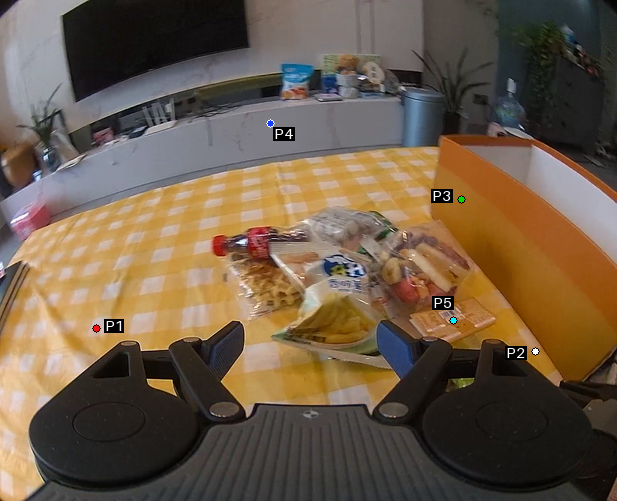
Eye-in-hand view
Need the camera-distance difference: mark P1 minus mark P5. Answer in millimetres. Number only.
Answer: 53
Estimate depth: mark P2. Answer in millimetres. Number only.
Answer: 186
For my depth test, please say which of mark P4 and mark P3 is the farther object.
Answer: mark P4
